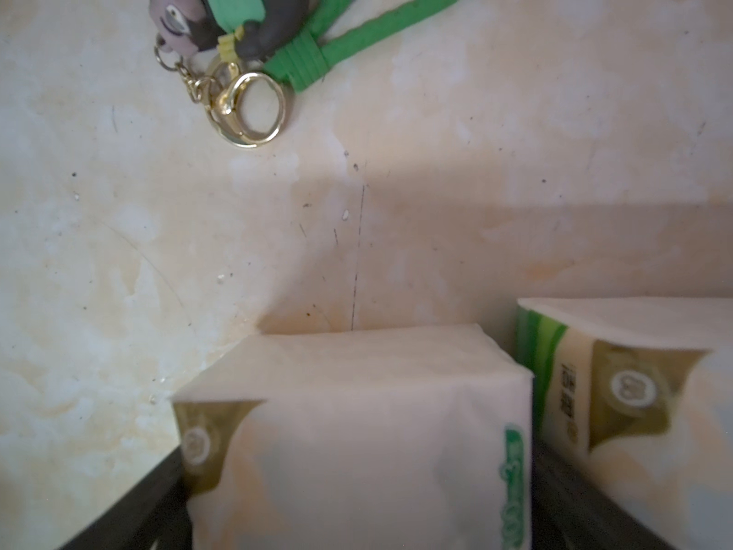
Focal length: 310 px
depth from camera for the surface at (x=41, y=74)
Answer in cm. 11.3cm
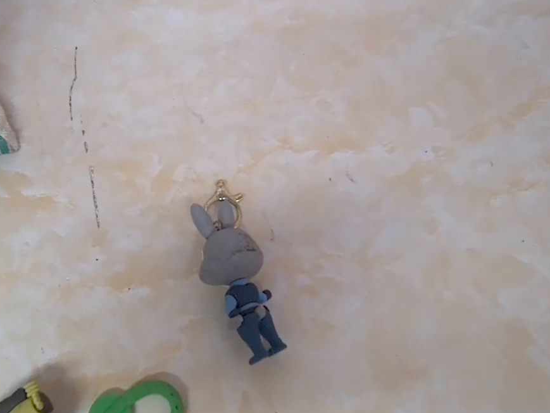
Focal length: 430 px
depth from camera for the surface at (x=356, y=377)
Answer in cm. 22.8cm
